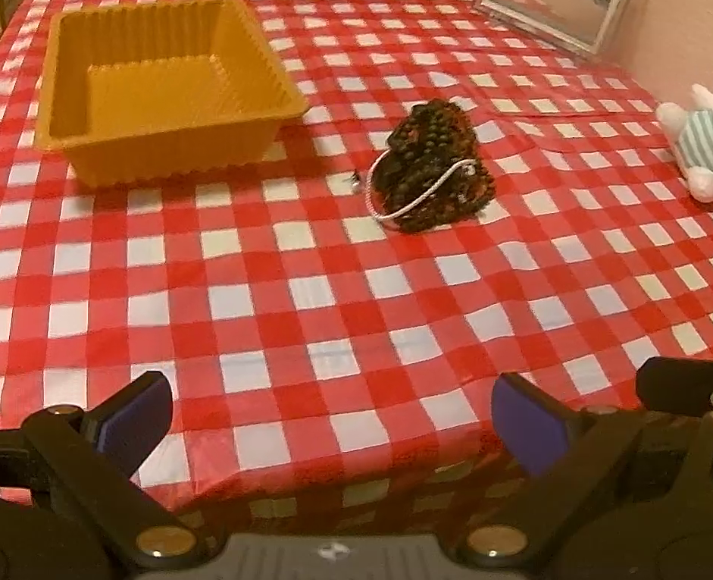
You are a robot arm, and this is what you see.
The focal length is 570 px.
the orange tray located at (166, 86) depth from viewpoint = 53.2 cm.
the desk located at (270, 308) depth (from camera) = 37.0 cm.
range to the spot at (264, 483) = 28.7 cm.
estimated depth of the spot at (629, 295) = 41.6 cm.
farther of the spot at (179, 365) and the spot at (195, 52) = The spot at (195, 52).
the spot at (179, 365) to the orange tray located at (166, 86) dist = 33.7 cm.
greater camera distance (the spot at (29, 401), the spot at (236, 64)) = The spot at (236, 64).
